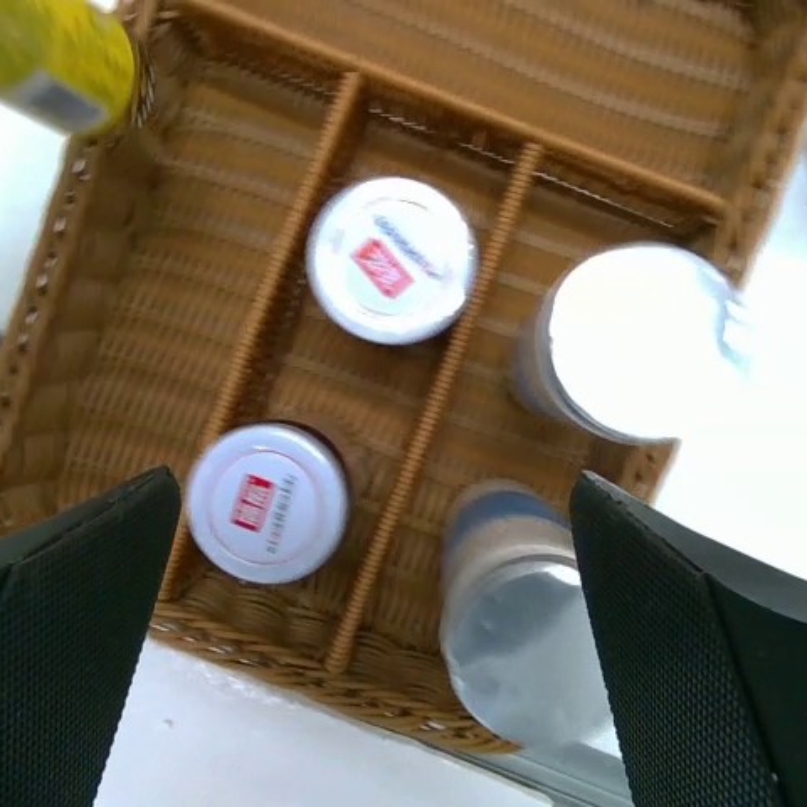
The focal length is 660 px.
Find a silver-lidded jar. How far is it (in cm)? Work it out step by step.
Location: (629, 352)
Endpoints: (600, 436), (668, 246)
Apparent size = √((668 − 600)² + (436 − 246)²) = 202 px
True size ≈ 5.8 cm
Depth = focal length × true size ÷ apparent size = 660 × 5.8 ÷ 202 = 19.0 cm
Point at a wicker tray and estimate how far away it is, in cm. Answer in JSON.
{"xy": [585, 125], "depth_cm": 32.8}
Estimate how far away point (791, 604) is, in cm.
7.6
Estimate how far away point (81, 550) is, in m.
0.11
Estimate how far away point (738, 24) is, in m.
0.32
